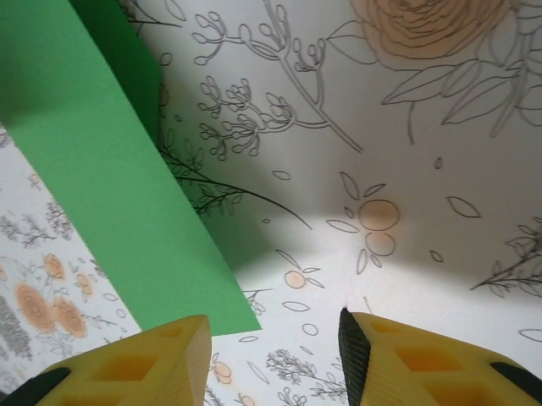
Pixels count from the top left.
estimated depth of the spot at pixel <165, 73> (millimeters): 125
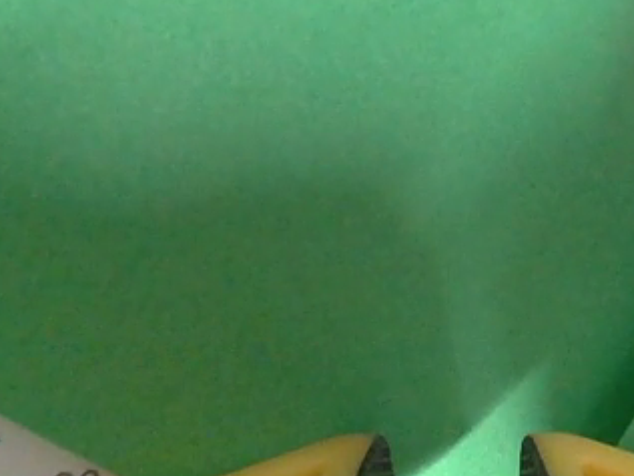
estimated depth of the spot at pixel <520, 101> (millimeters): 97
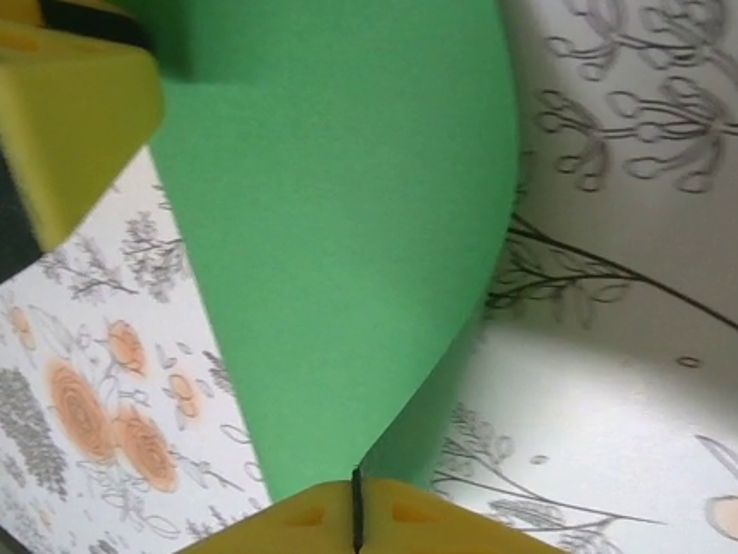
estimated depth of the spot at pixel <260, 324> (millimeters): 154
